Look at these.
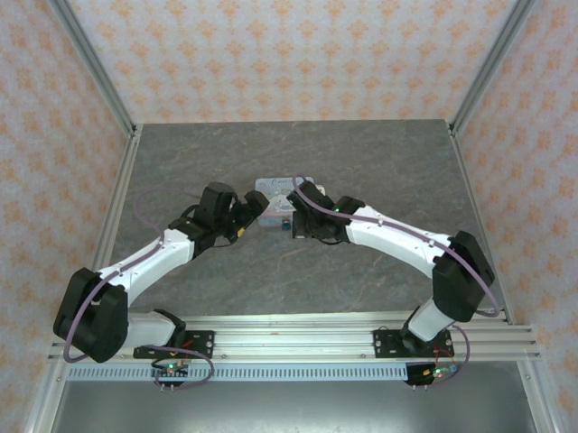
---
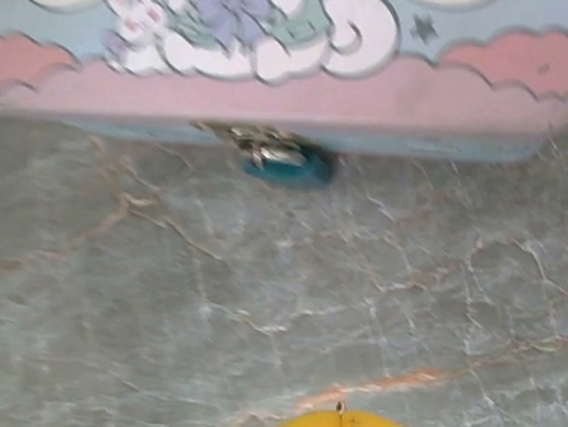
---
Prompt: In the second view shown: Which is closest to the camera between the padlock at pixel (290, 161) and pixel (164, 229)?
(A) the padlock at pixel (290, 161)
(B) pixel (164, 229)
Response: A

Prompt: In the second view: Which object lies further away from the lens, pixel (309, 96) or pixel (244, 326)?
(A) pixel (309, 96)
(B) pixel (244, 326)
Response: B

